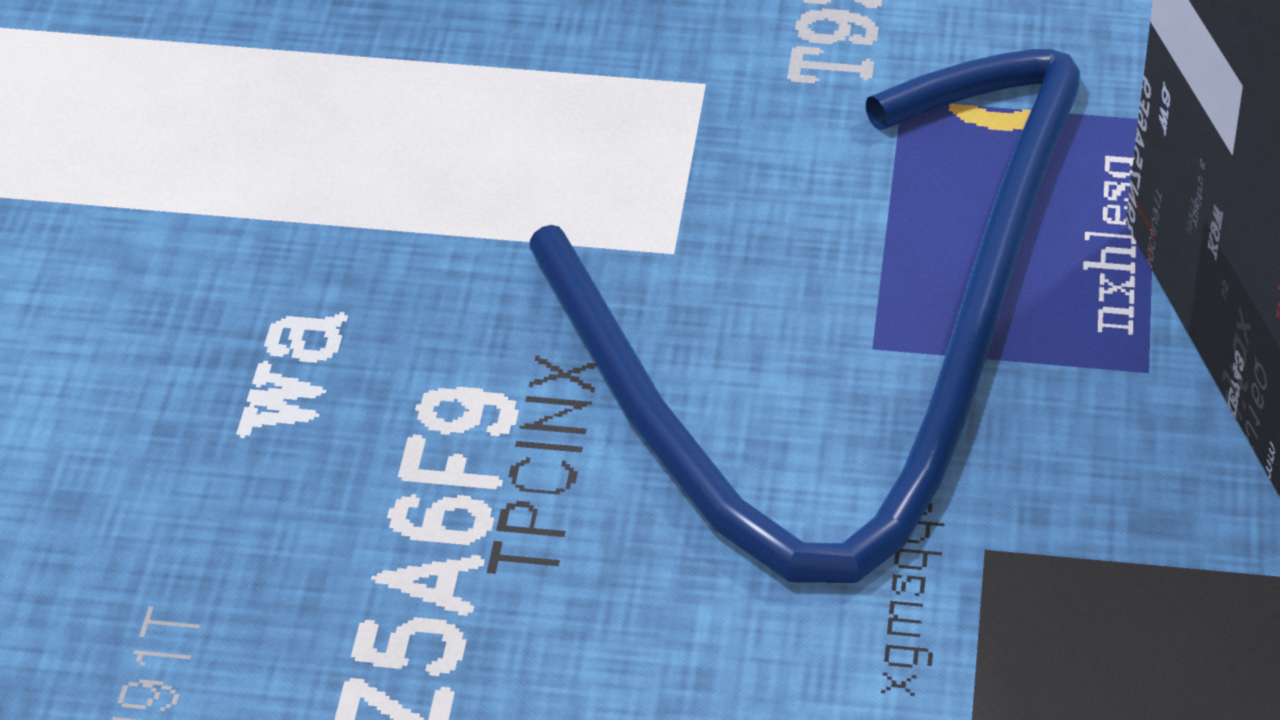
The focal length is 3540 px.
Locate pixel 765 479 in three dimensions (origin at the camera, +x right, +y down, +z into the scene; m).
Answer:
(0.019, 0.018, 0.542)

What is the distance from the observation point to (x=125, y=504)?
1.762ft

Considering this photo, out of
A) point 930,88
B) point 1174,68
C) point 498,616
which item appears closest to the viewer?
point 498,616

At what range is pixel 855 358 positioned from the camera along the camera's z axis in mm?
563

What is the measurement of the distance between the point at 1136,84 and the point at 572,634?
0.165 m

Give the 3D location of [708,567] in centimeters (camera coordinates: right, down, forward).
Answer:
(1.0, 3.1, 52.7)

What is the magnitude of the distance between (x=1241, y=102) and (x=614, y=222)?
113 millimetres

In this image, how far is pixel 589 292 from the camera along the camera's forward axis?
1.854 feet

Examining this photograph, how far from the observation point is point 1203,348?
0.560 m

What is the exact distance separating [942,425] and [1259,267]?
5.4 centimetres

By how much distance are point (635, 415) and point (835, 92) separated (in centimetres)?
9.5

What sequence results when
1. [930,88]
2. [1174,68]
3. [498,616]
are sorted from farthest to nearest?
[930,88]
[1174,68]
[498,616]

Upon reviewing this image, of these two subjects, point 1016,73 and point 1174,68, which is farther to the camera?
point 1016,73

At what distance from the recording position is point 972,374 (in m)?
0.552

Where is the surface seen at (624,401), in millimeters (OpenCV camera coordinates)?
(-2, 6, 548)

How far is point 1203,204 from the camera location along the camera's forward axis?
550 millimetres

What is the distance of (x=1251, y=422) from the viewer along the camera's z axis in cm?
54.5

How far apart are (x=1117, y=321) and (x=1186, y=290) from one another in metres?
0.013

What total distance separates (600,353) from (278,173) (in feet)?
0.247

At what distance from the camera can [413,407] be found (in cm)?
55.4

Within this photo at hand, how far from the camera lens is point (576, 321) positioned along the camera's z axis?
563 mm

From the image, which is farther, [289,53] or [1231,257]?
[289,53]
